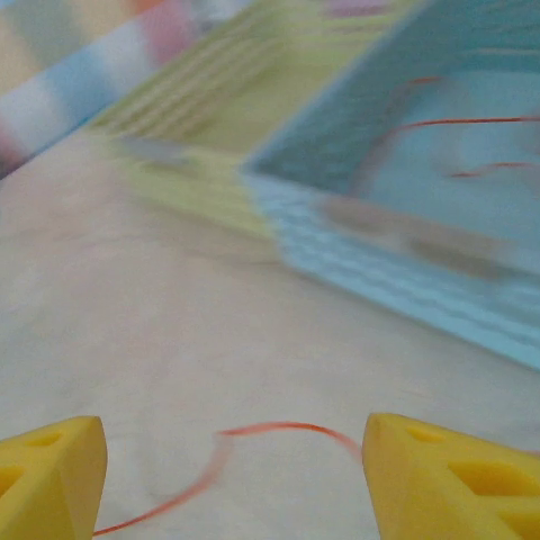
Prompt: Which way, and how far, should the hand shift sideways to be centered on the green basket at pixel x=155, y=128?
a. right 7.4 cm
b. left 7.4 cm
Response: b. left 7.4 cm

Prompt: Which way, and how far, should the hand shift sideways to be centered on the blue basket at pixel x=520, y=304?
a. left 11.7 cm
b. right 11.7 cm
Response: b. right 11.7 cm

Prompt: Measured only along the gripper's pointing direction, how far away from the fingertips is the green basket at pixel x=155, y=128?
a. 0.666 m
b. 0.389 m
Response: b. 0.389 m

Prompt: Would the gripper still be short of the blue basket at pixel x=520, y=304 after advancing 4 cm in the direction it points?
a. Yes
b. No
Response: a. Yes

